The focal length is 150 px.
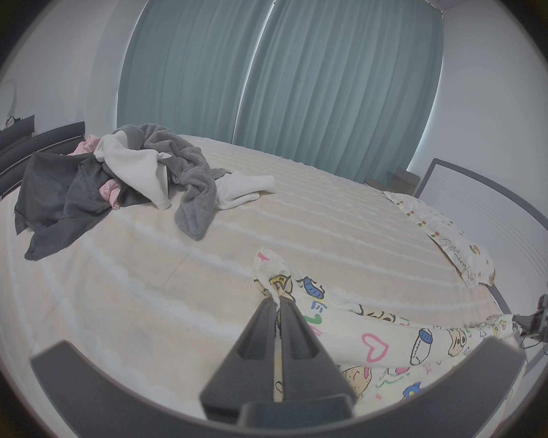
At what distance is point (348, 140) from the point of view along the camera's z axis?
1.15m

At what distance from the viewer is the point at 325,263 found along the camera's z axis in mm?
229

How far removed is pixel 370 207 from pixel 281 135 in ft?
3.12

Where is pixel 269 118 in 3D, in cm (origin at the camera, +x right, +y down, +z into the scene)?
(-3.5, -82.0, 112.5)

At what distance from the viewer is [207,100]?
105.4 centimetres

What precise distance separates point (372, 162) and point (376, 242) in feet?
4.22

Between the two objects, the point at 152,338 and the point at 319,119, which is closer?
the point at 152,338

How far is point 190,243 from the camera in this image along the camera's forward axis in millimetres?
197

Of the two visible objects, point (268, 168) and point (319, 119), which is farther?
point (319, 119)

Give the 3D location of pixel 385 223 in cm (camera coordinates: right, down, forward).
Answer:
(38.6, 1.6, 46.3)

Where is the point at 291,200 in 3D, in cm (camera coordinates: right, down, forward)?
(4.8, -4.9, 40.9)

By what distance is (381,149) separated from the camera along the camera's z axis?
3.871 feet

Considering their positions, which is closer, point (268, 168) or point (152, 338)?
point (152, 338)

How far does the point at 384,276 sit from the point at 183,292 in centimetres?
31.2

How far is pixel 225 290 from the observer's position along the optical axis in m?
0.15

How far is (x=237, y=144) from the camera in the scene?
4.064ft

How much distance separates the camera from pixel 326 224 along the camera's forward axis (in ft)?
1.12

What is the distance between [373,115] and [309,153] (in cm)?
66.8

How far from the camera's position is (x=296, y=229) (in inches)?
11.51

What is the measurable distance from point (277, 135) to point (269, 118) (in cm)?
15.6

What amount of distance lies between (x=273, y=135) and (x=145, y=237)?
1.25 metres

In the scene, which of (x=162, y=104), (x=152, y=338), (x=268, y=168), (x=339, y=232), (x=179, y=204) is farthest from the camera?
(x=162, y=104)

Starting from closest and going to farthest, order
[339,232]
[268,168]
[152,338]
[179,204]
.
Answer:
[152,338] < [179,204] < [339,232] < [268,168]
